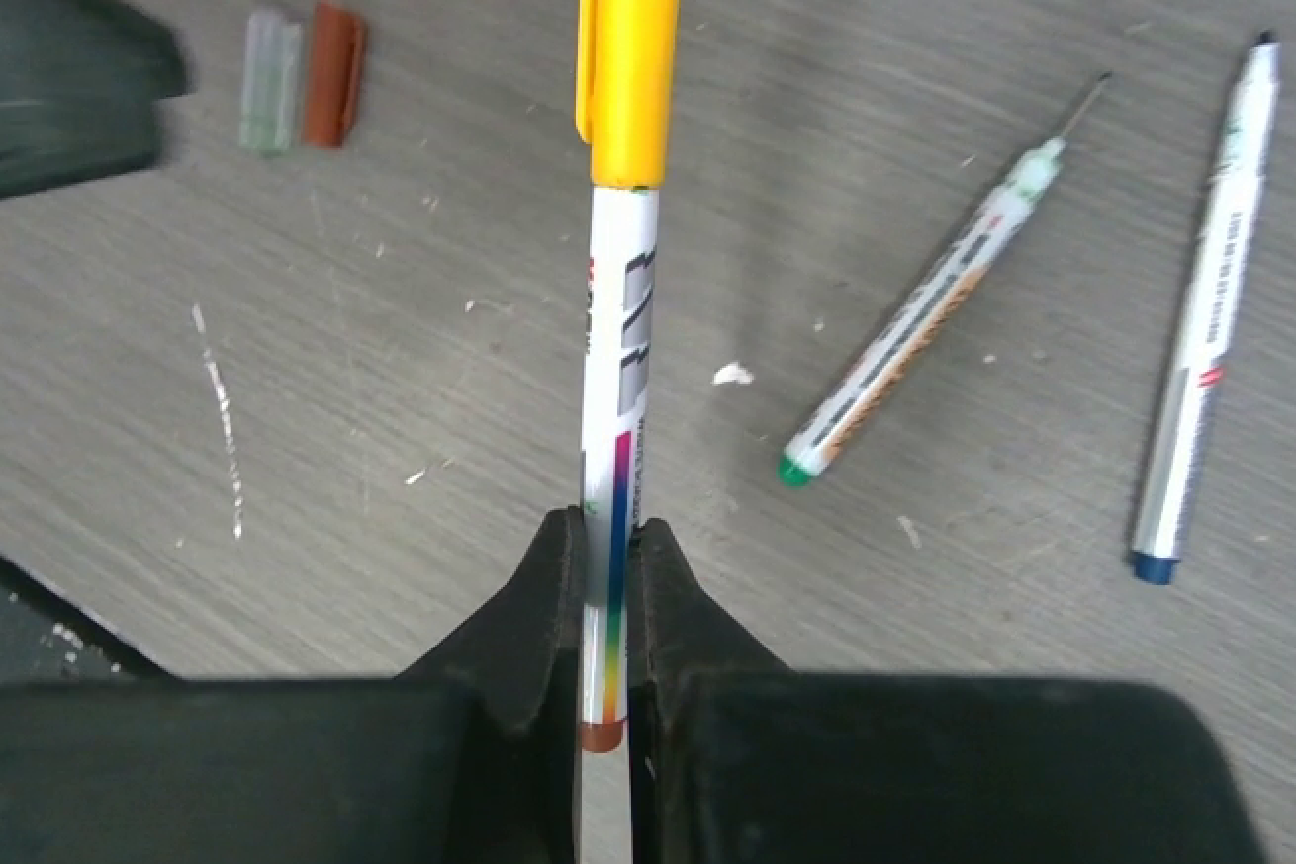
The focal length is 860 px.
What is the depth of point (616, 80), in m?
0.112
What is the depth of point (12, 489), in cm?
32.0
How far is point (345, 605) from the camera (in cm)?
28.5
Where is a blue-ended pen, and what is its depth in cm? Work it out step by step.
Position in the image: (1235, 182)
Edge pixels: (1147, 583), (1271, 35)
Apparent span = √((1271 - 1147)² + (583 - 35)²) = 562 px
Actual span ≈ 13.1 cm
Distance from the camera = focal length · actual span / apparent span = 860 · 13.1 / 562 = 20.0 cm
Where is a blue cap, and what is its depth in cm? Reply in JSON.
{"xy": [1154, 568], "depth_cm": 21.0}
